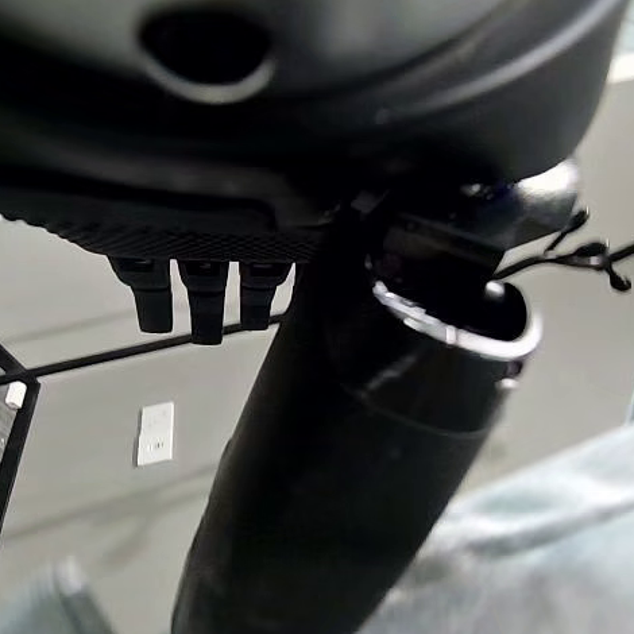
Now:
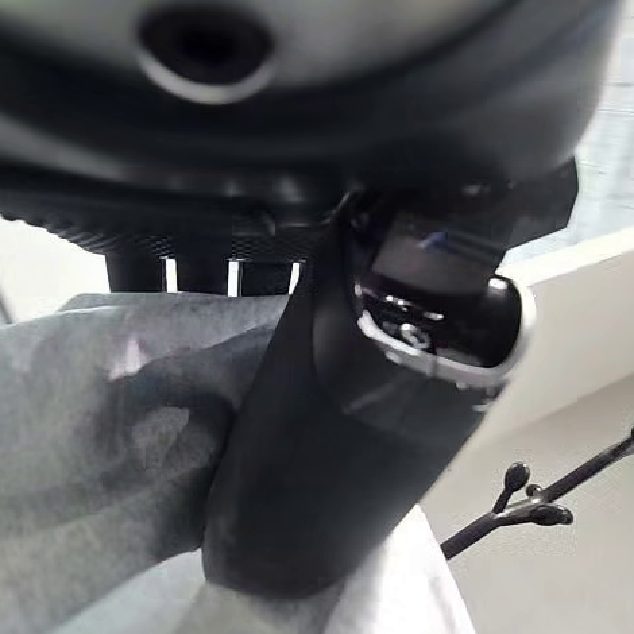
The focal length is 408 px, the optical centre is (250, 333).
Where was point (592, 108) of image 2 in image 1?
on the gripper
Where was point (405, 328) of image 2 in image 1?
moved
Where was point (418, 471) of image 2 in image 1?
on the gripper
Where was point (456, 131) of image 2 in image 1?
on the gripper
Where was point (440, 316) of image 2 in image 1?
on the gripper
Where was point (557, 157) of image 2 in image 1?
on the gripper
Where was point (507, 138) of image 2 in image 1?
on the gripper
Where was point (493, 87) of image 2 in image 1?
on the gripper
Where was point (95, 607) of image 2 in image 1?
out of view
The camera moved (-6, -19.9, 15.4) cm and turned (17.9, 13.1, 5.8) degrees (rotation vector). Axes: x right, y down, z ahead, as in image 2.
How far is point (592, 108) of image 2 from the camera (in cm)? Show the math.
Match in image 1: it moves with the camera, so can't triangulate
Depth by eye ≈ 5.5 cm
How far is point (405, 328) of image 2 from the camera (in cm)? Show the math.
Match in image 1: it moved, so can't triangulate
Depth by eye ≈ 5.7 cm
